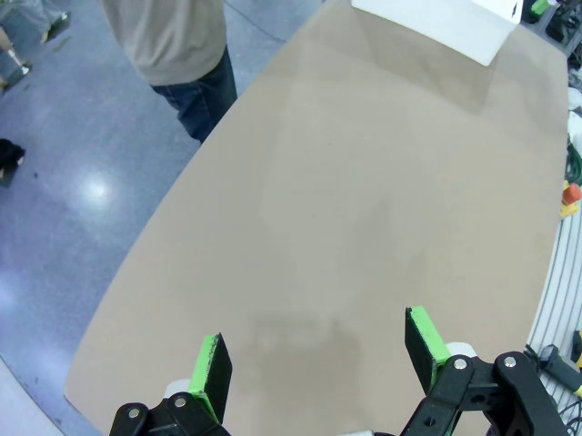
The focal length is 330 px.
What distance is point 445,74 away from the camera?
0.547 m

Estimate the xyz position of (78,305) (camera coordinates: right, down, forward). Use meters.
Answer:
(-1.024, 0.327, 1.279)

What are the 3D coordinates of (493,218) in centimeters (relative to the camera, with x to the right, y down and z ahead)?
(31.1, -2.8, 46.0)

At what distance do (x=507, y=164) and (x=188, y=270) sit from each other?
554 mm

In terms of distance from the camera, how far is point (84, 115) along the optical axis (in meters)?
1.599

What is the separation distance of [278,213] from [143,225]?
1.140 m

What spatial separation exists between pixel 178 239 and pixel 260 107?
0.842 feet

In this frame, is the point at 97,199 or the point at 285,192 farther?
the point at 97,199

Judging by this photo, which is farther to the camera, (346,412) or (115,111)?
(115,111)

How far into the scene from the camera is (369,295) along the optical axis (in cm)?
43.2

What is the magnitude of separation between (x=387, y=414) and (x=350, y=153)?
387 millimetres

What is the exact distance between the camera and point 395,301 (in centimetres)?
42.9

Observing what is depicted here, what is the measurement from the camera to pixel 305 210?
46.9 centimetres

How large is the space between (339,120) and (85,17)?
2.956m

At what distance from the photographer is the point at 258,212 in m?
0.470

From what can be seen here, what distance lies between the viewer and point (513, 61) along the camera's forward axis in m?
0.568

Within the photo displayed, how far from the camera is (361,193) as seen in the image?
47.5 centimetres

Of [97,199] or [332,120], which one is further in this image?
[97,199]

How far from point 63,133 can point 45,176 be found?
11.34 inches

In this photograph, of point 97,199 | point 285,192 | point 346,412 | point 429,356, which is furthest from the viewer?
point 97,199

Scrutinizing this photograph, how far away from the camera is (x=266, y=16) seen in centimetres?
178.2

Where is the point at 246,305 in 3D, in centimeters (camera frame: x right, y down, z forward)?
(-6.8, 9.4, 43.2)

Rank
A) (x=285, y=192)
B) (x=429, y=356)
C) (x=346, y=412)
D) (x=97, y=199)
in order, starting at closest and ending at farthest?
(x=429, y=356) → (x=346, y=412) → (x=285, y=192) → (x=97, y=199)
